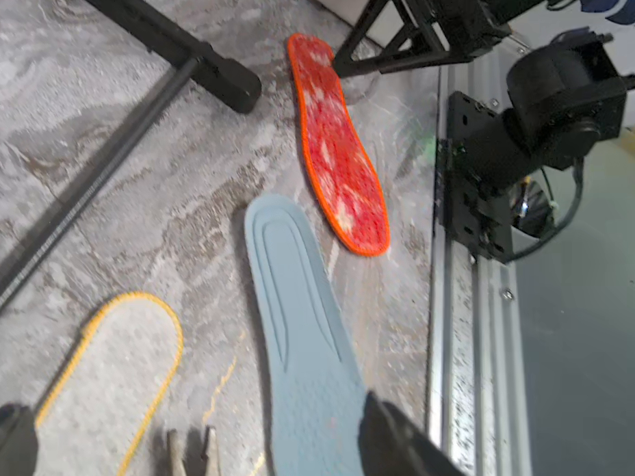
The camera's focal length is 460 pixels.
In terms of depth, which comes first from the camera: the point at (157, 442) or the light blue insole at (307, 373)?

the point at (157, 442)

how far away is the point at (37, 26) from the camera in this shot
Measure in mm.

330 mm

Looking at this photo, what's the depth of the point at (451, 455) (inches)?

15.6 in

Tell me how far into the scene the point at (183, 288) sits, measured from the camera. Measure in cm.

32.4 cm

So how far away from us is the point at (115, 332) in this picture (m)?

0.282 m

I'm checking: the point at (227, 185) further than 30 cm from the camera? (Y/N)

Y

